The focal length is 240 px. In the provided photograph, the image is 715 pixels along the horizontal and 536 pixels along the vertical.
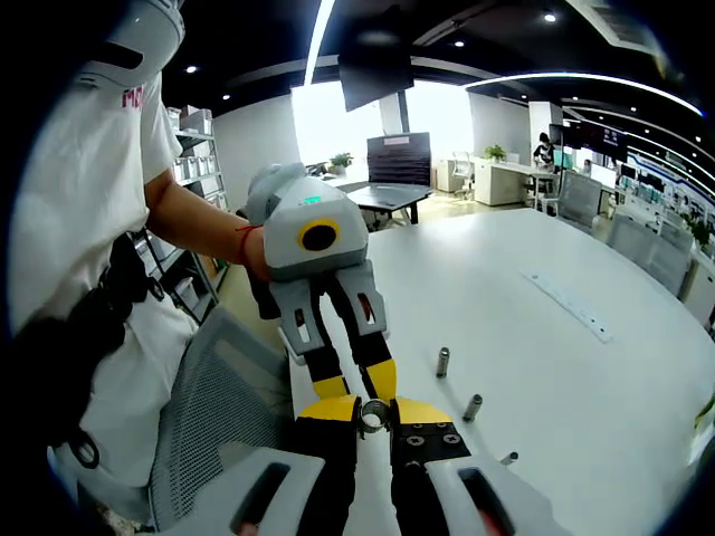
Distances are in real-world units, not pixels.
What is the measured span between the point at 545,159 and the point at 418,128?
8.053ft

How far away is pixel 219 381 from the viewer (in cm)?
25.2

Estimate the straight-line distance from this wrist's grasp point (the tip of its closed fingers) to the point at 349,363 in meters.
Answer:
0.26

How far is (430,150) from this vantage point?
2.521 feet

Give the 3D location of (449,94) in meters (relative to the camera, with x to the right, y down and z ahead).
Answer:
(1.624, -3.895, 3.464)

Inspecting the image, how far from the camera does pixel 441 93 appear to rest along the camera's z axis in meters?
3.44

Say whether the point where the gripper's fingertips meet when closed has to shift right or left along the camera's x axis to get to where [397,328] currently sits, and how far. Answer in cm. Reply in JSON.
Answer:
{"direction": "right", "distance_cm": 4.5}

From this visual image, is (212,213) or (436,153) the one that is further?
(436,153)

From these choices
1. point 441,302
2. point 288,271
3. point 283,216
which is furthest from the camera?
point 441,302

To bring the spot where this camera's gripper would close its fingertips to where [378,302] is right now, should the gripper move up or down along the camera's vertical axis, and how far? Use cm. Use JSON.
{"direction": "up", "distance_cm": 4.9}

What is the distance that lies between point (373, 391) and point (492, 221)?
0.90 meters

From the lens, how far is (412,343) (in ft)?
1.28

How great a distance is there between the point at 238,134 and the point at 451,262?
4.30m

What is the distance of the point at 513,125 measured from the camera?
3.88 m

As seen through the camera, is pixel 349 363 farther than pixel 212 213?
Yes

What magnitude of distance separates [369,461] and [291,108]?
14.852 feet

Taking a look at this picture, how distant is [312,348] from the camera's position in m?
0.15

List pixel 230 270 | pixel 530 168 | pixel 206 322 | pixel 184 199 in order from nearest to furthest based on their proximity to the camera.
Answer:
pixel 184 199, pixel 206 322, pixel 230 270, pixel 530 168

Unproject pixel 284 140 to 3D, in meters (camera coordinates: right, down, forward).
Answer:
(-1.482, -2.500, 3.338)

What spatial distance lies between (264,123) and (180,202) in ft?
13.79

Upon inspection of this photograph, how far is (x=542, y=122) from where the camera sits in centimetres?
331.1

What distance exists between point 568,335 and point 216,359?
599 mm

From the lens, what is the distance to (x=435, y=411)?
91 millimetres

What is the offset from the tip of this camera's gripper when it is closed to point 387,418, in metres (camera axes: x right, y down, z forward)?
(0.004, 0.003, -0.023)

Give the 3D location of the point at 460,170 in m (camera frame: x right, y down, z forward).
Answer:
(1.735, -2.191, 3.914)

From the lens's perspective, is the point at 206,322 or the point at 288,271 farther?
the point at 206,322

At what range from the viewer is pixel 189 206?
0.741 feet
